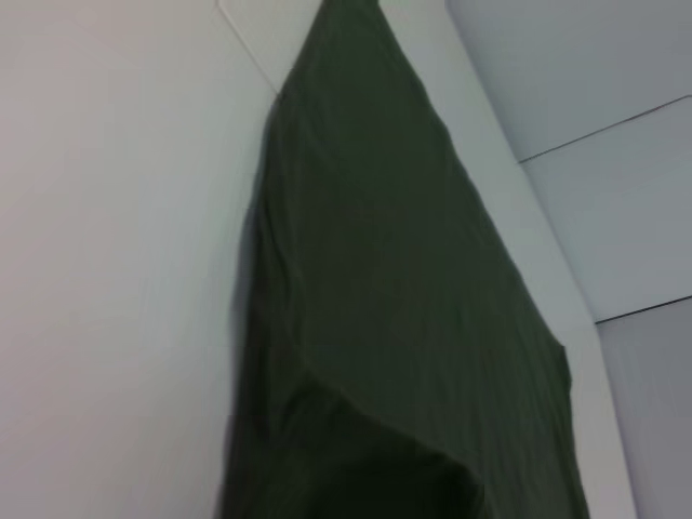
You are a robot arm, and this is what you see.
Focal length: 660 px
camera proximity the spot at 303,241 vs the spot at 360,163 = spot at 303,241
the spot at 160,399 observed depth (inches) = 7.7
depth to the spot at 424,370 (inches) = 15.2
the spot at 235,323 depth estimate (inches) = 9.4
